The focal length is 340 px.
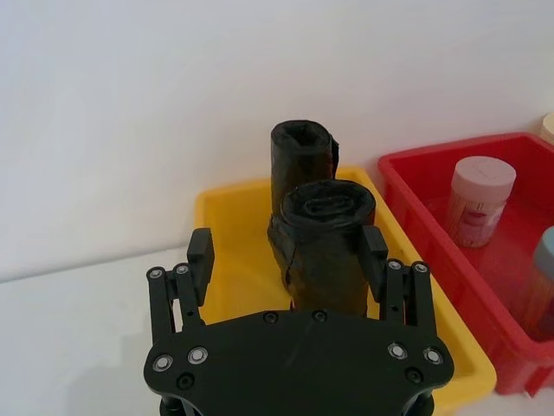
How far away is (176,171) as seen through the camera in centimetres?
35.4

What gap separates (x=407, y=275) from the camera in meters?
0.145

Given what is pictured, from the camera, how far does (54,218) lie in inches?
14.18

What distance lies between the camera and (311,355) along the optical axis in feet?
0.324

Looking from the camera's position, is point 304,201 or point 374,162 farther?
point 374,162

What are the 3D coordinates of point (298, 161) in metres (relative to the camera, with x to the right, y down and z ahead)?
(0.013, -0.033, 0.223)

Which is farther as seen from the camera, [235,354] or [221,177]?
[221,177]

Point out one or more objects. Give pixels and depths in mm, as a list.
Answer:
- garbage bag [325,247]: 166 mm
- lumpier roll [303,152]: 220 mm
- yellow bin [227,209]: 367 mm

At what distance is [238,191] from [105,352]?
193mm

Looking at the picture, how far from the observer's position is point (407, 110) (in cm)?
36.0

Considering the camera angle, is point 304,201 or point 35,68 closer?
point 304,201

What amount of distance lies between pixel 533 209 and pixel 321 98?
266mm

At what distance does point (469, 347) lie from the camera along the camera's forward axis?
0.684ft

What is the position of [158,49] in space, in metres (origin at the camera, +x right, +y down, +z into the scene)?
(-0.101, -0.138, 0.288)

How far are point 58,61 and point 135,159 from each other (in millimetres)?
101

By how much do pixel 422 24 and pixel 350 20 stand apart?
7.1 cm

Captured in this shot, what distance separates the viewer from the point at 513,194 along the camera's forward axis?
1.300ft

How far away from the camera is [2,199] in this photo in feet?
1.110
